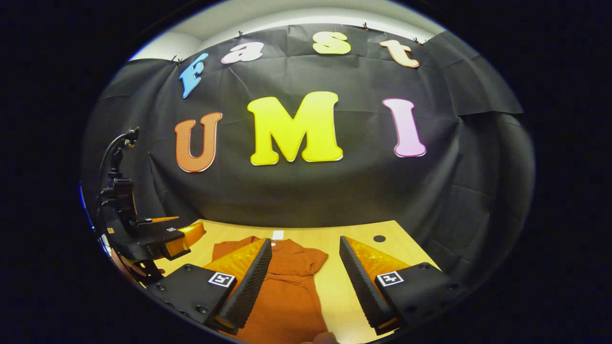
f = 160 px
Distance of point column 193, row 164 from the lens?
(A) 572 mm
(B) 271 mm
(A)
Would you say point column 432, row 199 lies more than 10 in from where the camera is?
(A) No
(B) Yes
(B)
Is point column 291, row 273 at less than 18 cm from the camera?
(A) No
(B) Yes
(A)
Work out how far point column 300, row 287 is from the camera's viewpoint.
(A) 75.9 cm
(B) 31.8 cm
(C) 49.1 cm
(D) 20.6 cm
(B)
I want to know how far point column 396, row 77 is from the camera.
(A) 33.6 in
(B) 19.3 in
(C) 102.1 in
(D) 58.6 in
(B)
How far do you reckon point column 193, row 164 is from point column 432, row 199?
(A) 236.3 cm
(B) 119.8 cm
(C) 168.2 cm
(B)
